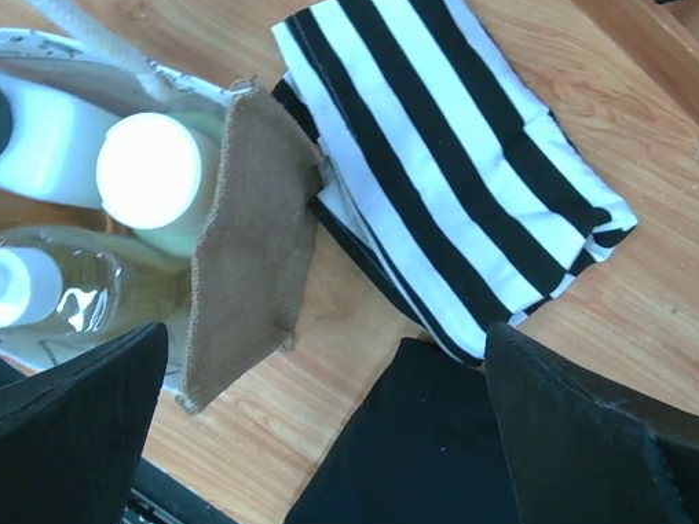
The spot at pixel [380, 521] to the spot at pixel [52, 520], how far? Answer in cm. Answer: It comes to 25.8 cm.
The spot at pixel [180, 98] to the spot at pixel [92, 493], how far? Answer in cm. Answer: It comes to 17.1 cm.
The spot at pixel [121, 94] to the spot at pixel [191, 161], how far? Answer in cm. Answer: It comes to 7.8 cm.
How far does the spot at pixel [362, 92] lie from the point of view of this shot? Answer in cm. Answer: Approximately 34.1 cm.
Please determine whether the spot at pixel [191, 161] is closer to the camera than the spot at pixel [380, 521]. (Y/N) Answer: Y
Of the spot at pixel [180, 98] and the spot at pixel [52, 520], is the latter farther from the camera? (Y/N) Answer: N
What is the distance between the camera and the spot at pixel [92, 493]? Answer in cm. Answer: The camera is 10.6 cm from the spot at pixel [92, 493].
